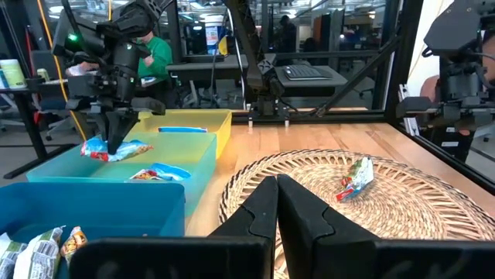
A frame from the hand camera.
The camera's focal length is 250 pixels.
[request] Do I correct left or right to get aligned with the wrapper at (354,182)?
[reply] right
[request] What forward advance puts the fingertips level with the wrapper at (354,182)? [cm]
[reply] about 25.9 cm
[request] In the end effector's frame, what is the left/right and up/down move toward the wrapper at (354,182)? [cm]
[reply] 15.7 cm right; 14.2 cm down
